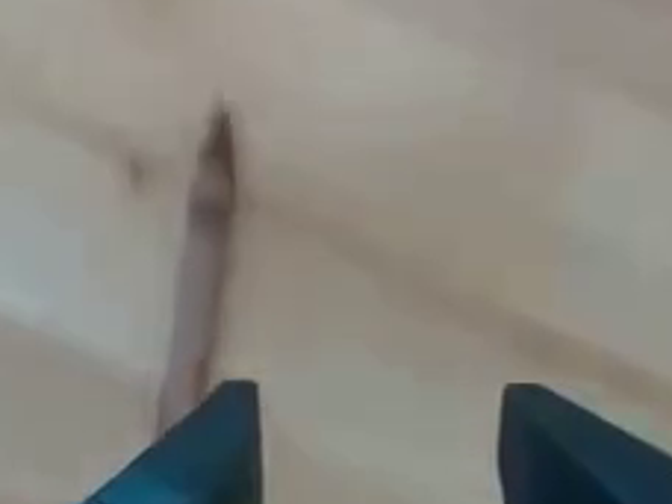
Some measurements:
Operator: Give a pixel on a brown crayon, and its distance along the optical axis in inches.
Robot: (196, 278), 8 in
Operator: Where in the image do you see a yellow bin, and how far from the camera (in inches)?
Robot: The camera can't see the yellow bin from here.
